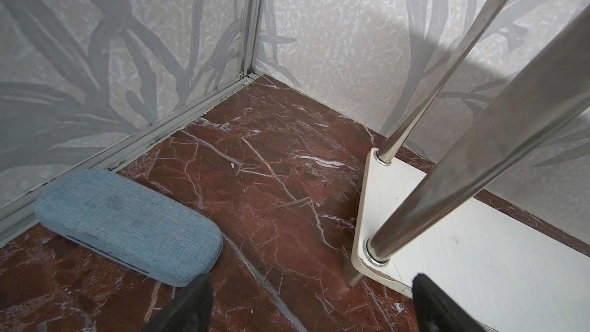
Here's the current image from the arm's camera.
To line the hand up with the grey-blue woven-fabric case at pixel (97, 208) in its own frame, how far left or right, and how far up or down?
The gripper should go 19.2 cm left and 3.6 cm down.

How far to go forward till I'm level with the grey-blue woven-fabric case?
Something like 10.0 cm.

